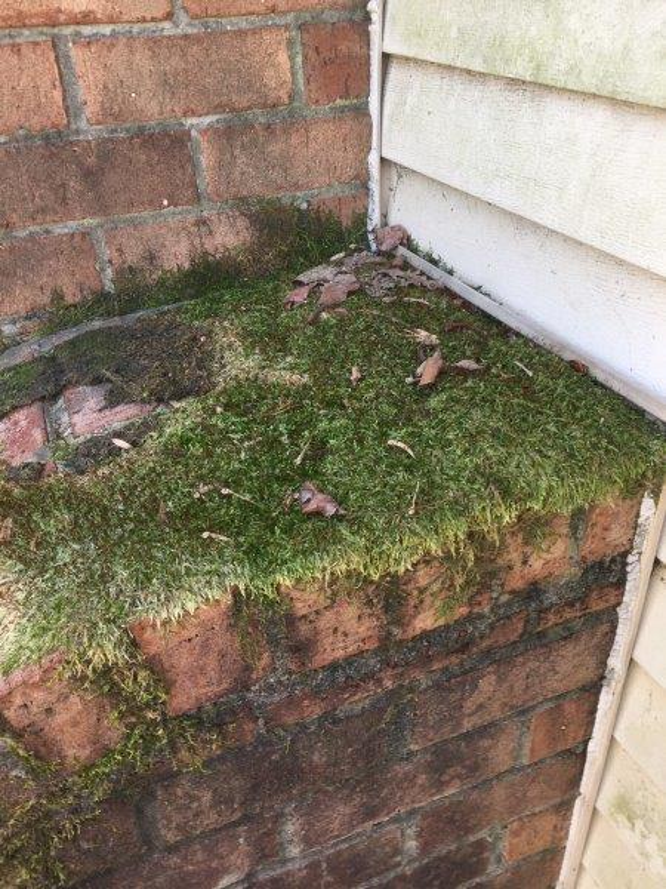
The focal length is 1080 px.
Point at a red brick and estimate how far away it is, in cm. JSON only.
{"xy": [407, 786], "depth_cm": 91.1}
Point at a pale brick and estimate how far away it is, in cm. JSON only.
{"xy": [184, 74], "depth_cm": 95.4}
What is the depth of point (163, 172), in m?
0.986
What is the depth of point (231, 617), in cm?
75.1
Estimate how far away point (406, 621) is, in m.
0.818
